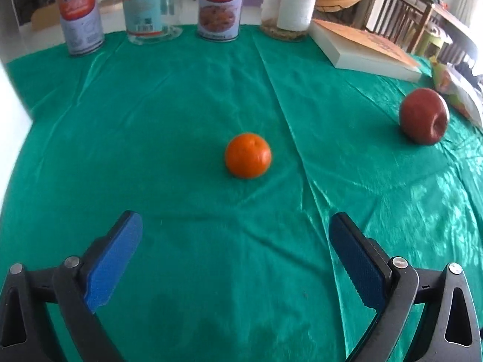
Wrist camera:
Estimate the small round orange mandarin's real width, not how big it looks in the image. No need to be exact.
34 millimetres
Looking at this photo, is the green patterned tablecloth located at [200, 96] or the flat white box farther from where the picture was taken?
The flat white box
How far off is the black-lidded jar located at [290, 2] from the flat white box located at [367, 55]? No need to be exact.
141 millimetres
